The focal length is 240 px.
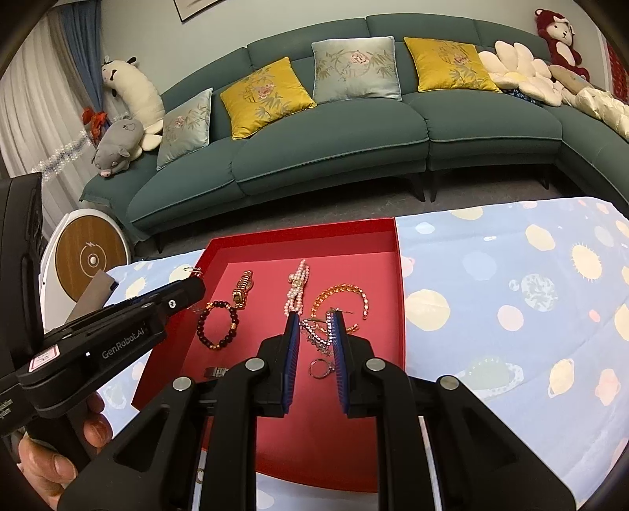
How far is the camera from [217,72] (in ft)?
3.509

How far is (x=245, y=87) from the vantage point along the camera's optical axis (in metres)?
0.965

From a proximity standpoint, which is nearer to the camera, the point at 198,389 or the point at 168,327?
the point at 198,389

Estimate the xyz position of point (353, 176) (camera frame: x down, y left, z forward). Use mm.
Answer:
(-272, -134, 807)

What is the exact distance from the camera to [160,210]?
0.917 meters

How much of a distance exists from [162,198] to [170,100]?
91.5 cm

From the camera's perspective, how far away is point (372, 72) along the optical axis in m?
0.827

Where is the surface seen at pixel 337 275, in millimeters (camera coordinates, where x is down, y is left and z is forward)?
(23, -25, 269)

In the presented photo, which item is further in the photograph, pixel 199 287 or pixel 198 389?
pixel 199 287

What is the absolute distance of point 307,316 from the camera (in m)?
0.243

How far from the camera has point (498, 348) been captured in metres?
0.155

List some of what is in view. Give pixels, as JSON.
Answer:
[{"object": "small silver ring", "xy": [319, 368]}]

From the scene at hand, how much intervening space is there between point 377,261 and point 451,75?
108.1cm

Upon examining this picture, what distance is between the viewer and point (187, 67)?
1092 mm

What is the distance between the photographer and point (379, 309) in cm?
22.4

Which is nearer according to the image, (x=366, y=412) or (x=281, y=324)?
(x=366, y=412)

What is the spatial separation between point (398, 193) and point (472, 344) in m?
0.927

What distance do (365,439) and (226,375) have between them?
0.143 metres
